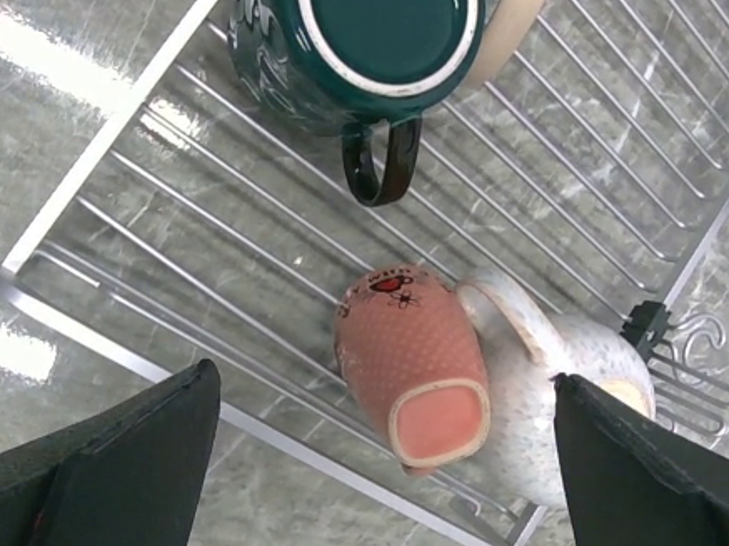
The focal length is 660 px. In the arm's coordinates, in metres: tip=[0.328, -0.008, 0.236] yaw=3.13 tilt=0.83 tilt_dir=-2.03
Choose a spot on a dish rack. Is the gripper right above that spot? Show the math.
Dish rack: pixel (204, 231)
Going straight down, the gripper lands at: (224, 279)
Error right in the image ~ -0.010 m
Error up in the image ~ 0.026 m
Image right, in the arm's axes = (cos(yaw), sin(yaw)) = (cos(3.13), sin(3.13)) = (-1.000, 0.012)
Image up, in the arm's axes = (-sin(yaw), cos(yaw)) = (-0.012, -1.000)
Move = error right * image right + error up * image up = -0.010 * (-1.000, 0.012) + 0.026 * (-0.012, -1.000) = (0.010, -0.026) m
Target = tip + move = (0.328, -0.008) + (0.010, -0.026) = (0.338, -0.034) m
Distance to move = sqrt(0.010**2 + (-0.026)**2) = 0.028 m
Lined up (within 0.02 m)? 0.028 >= 0.02, so no
